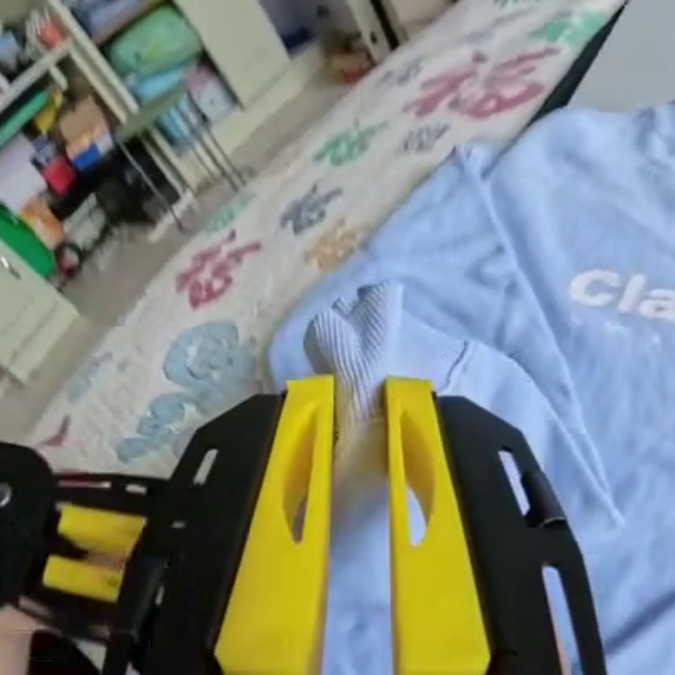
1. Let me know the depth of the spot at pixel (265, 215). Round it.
The camera is 65 cm from the spot at pixel (265, 215).
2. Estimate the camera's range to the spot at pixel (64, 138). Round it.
Depth: 200 cm.
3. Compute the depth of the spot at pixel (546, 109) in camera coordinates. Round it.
It's about 50 cm away.
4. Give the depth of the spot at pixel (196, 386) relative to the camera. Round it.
The spot at pixel (196, 386) sits about 48 cm away.
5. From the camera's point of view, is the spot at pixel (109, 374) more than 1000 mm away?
no
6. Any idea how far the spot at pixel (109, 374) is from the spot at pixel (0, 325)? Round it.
Roughly 182 cm.
